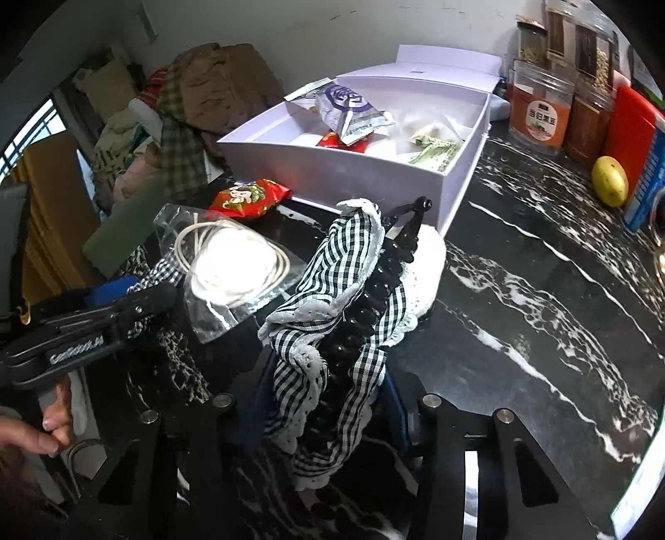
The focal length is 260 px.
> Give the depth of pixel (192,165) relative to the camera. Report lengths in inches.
That's 23.7 inches.
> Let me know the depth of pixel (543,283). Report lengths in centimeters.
The depth is 12.7 centimeters.
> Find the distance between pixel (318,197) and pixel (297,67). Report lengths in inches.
I get 29.9 inches.
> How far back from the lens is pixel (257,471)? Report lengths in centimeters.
Somewhere near 10.6 centimeters.
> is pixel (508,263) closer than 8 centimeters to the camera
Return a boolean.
False
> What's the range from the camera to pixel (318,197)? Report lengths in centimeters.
Roughly 19.8 centimeters.
